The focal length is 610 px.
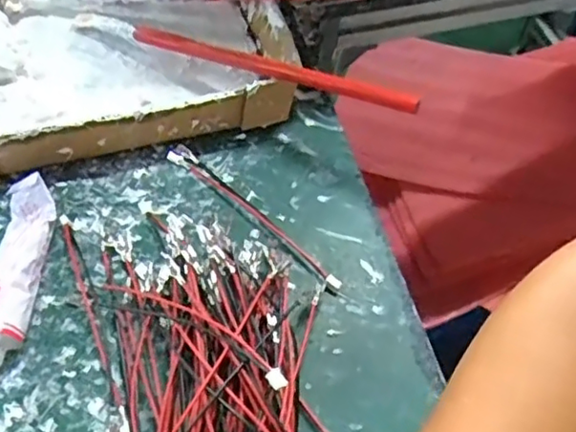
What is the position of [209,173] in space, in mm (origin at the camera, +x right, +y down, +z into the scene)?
(-49, -26, 375)

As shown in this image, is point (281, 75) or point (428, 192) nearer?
point (281, 75)

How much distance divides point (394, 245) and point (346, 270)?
24.31 inches

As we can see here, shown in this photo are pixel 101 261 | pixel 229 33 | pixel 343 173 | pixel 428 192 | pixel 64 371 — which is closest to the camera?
pixel 64 371

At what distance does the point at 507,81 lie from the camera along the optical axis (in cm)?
103.2

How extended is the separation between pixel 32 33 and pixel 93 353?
25.9 centimetres

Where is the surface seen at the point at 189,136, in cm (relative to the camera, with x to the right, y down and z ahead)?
(-6.3, -5.1, 38.5)

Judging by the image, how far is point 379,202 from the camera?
0.960m

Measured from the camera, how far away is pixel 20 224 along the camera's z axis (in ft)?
1.127

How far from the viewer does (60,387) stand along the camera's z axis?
30.0 cm

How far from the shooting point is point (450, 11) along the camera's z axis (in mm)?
518

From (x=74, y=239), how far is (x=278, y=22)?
7.90 inches

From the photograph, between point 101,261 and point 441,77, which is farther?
point 441,77

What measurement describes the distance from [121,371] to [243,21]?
277 mm

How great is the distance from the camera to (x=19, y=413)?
29.2cm

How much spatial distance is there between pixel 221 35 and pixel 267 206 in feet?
0.532

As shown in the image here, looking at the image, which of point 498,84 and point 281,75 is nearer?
point 281,75

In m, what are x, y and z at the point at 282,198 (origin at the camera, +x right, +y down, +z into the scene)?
(-0.004, -0.011, 0.368)

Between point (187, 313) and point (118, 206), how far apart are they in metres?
0.099

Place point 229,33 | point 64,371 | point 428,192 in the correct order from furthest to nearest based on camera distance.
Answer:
point 428,192 → point 229,33 → point 64,371

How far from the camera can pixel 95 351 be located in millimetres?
310

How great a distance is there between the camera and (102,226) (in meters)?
0.352

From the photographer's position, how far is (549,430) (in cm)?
20.9
